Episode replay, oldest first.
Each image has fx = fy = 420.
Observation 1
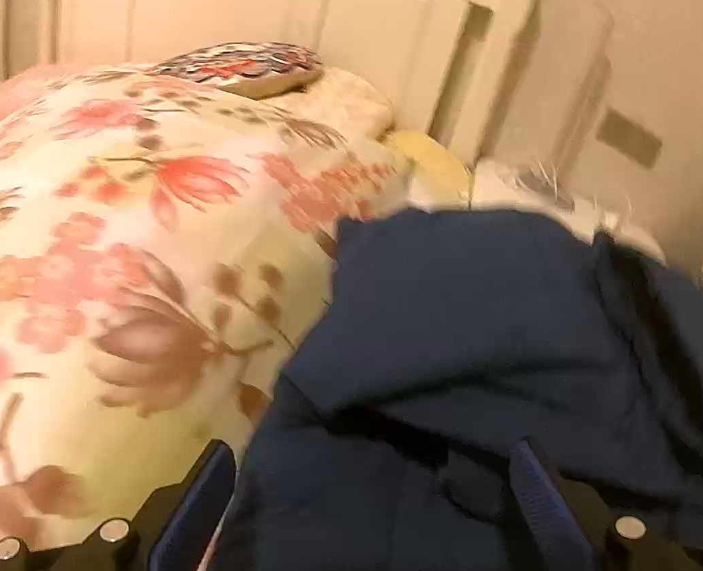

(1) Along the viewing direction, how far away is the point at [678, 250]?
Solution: It's roughly 90.5 cm from the lens.
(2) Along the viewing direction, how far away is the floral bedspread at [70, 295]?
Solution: Around 12.5 cm.
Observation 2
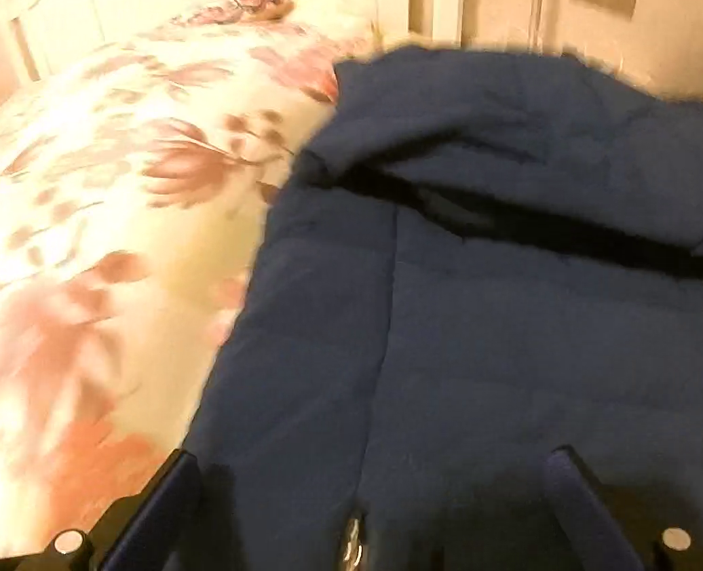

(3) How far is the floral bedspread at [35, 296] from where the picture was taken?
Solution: About 13.7 cm from the camera.
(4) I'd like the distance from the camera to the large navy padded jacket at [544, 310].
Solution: Depth: 14.4 cm.
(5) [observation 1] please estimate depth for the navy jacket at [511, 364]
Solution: 12.9 cm from the camera.
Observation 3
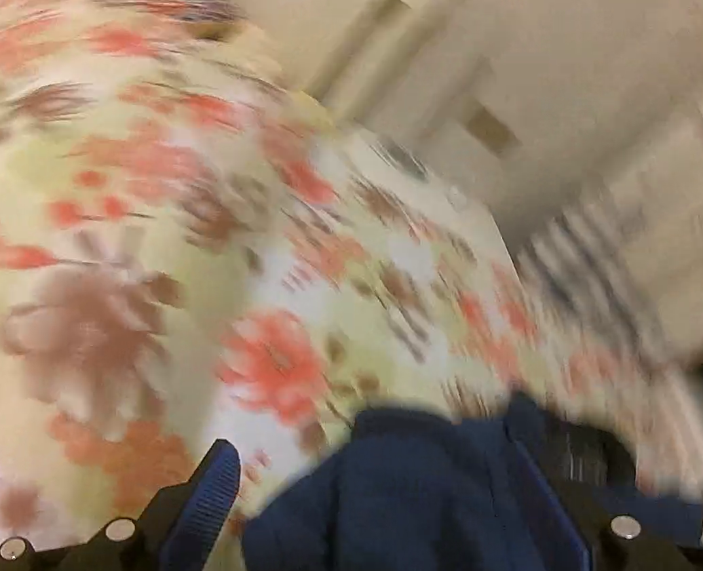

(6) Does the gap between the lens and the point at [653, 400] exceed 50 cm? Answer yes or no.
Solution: yes
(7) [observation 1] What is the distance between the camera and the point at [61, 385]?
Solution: It's about 10.5 cm away.
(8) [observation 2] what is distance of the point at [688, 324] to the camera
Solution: I'd estimate 13.6 cm.
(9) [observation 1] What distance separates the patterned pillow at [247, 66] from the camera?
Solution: That's 64.7 cm.
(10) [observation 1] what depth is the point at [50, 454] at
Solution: 9.1 cm.
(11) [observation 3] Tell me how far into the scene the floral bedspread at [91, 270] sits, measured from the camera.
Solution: 16.3 cm or so.
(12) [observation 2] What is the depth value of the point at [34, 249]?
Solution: 15.0 cm, roughly.
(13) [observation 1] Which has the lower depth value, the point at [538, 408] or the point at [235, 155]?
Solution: That's the point at [538, 408].
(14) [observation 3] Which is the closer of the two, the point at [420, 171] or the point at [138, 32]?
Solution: The point at [138, 32] is nearer.
